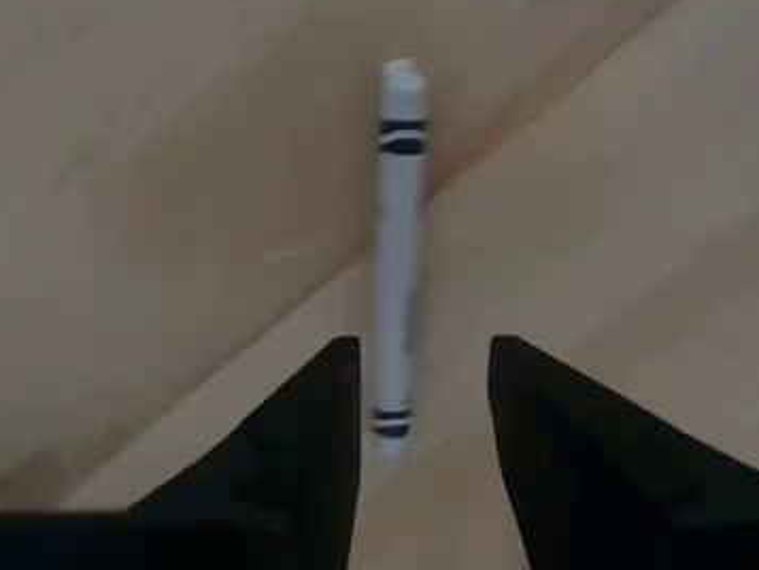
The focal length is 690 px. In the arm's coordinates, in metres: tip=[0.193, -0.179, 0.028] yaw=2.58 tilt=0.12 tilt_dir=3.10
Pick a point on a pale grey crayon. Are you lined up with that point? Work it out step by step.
Pale grey crayon: at (396, 256)
Going straight down, the gripper lands at: (400, 283)
Error right in the image ≈ -0.001 m
Error up in the image ≈ 0.005 m
Image right, in the arm's axes = (cos(yaw), sin(yaw)) = (cos(2.58), sin(2.58)) = (-0.846, 0.533)
Image up, in the arm's axes = (-sin(yaw), cos(yaw)) = (-0.533, -0.846)
Move = error right × image right + error up × image up = -0.001 × (-0.846, 0.533) + 0.005 × (-0.533, -0.846) = (-0.002, -0.005) m
Goal = tip + move = (0.193, -0.179) + (-0.002, -0.005) = (0.191, -0.184) m
Distance to move = √((-0.002)² + (-0.005)²) = 0.005 m
Lined up (within 0.02 m)? 0.005 < 0.02, so yes
